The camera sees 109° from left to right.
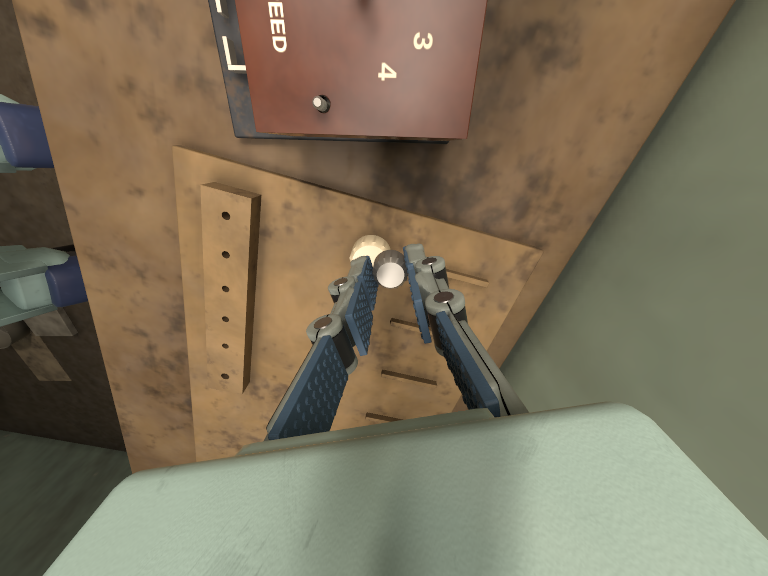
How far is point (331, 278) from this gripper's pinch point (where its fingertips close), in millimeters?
120

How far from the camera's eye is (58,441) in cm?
183.2

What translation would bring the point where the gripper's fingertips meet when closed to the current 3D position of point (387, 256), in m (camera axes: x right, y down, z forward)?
(-0.002, -0.015, 0.007)

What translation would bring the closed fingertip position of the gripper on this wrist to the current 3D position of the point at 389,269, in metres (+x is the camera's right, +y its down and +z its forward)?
(0.000, -0.007, 0.006)

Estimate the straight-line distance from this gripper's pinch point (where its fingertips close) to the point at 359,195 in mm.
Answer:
116

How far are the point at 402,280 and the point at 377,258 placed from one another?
23 millimetres

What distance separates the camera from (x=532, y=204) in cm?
25.1

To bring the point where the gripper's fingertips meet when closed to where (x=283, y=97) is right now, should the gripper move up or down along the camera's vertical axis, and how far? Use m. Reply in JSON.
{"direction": "up", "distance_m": 0.103}

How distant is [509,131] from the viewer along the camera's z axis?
8.84 inches

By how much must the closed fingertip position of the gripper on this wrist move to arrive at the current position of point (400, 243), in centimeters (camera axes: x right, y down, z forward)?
(1.2, -3.7, 8.8)

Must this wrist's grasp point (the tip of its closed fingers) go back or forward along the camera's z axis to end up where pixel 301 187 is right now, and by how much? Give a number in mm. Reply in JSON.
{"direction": "forward", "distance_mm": 66}

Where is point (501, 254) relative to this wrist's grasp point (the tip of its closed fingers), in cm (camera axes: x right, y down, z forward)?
(10.9, -2.7, 9.1)

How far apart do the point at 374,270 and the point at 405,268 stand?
2.0 cm

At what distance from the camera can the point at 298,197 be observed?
9.46 inches

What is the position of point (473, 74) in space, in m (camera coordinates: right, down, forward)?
(0.049, -0.116, 0.148)

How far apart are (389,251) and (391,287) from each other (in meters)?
0.024

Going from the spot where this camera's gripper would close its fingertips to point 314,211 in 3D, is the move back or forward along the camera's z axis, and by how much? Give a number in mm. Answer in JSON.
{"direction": "forward", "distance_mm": 75}

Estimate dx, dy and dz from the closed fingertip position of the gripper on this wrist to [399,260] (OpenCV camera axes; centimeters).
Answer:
(0.6, -1.3, 0.6)

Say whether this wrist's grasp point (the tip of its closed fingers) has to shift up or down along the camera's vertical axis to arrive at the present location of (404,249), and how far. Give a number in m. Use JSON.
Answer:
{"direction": "up", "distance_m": 0.020}

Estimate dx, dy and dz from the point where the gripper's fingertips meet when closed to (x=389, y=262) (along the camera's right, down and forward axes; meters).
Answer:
(0.000, -0.011, 0.004)
